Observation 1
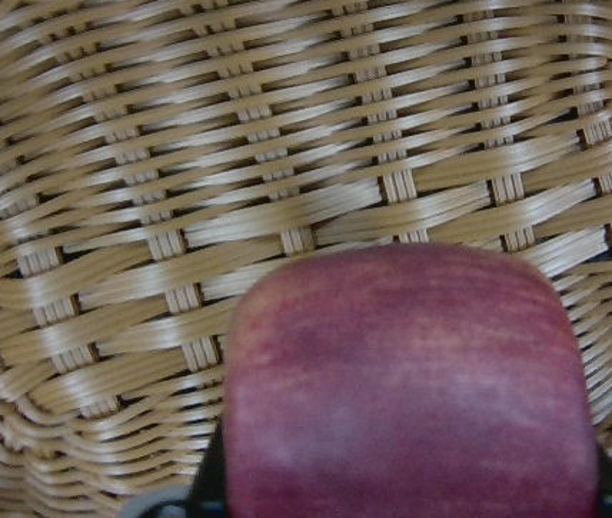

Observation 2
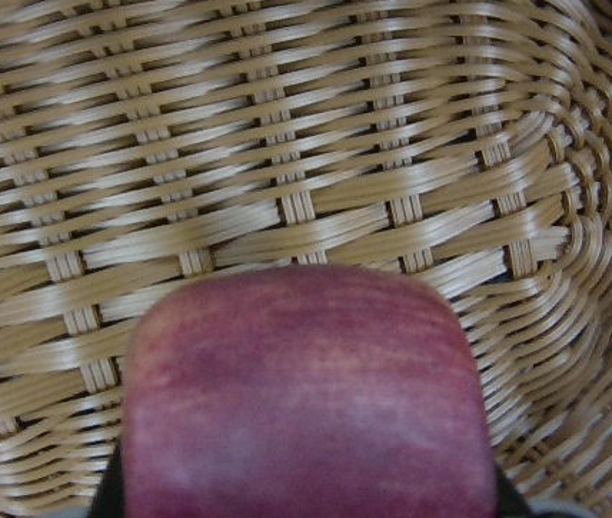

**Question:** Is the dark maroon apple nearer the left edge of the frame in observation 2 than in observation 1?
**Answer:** yes

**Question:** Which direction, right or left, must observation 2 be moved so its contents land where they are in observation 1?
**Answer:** right

